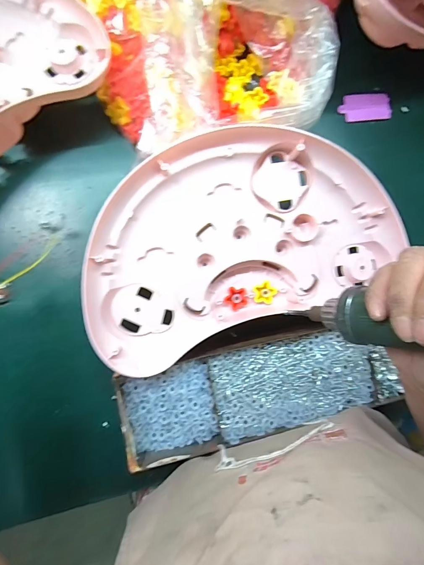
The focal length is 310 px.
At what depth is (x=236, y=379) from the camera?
0.347 m

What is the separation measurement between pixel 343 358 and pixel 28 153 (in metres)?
0.433

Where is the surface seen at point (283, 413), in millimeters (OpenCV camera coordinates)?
(79, 145, 348)

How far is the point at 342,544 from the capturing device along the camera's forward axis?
0.172 metres

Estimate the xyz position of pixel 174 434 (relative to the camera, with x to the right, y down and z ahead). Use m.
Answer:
(-0.042, 0.170, 0.351)

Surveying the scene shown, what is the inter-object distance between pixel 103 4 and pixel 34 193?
0.211m

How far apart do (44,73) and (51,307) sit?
254 millimetres

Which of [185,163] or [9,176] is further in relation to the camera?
[9,176]

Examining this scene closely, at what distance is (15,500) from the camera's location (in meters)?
0.358

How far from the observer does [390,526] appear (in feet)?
0.569

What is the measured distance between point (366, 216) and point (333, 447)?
24.6 centimetres

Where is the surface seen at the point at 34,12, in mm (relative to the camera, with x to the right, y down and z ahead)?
(-190, -290, 337)

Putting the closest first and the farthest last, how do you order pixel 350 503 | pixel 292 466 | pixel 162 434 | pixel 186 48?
pixel 350 503
pixel 292 466
pixel 186 48
pixel 162 434

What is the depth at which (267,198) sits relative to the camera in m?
0.352

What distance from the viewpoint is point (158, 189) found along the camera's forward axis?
13.06 inches

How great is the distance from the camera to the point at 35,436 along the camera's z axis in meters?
0.362

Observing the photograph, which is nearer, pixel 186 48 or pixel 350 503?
pixel 350 503

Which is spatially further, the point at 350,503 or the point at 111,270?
the point at 111,270

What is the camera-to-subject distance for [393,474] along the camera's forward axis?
0.205m

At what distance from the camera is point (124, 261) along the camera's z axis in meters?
0.335

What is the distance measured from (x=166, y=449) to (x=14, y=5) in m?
0.506

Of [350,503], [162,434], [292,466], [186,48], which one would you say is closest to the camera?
[350,503]

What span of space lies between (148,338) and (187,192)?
163 mm
